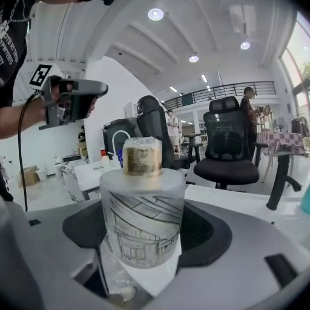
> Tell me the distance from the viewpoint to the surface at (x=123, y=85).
2.45 metres
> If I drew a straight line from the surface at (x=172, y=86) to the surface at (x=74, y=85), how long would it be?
8.81 metres
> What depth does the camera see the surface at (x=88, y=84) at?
0.13 metres
